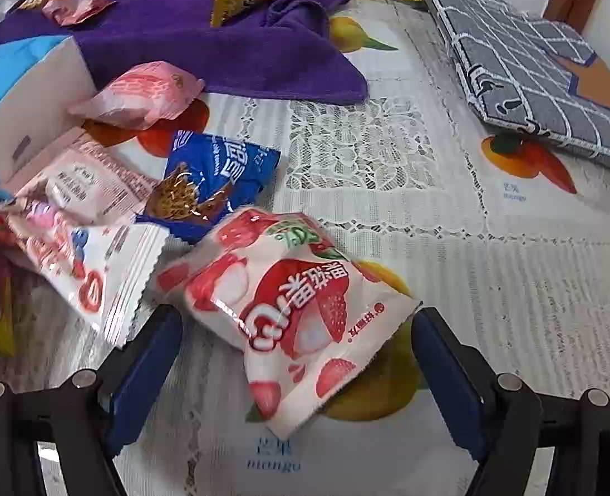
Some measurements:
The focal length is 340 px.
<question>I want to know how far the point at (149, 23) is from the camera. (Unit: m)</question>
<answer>It's about 0.230 m away.</answer>
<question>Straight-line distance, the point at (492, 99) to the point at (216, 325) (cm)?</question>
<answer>That's roughly 20.1 cm.</answer>
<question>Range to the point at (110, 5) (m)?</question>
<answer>The point at (110, 5) sits about 0.251 m away.</answer>
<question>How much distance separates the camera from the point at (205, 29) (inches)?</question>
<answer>6.4 in, roughly.</answer>
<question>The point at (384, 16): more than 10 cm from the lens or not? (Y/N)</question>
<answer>Y.</answer>
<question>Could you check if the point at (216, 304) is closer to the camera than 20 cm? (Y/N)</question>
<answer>Y.</answer>
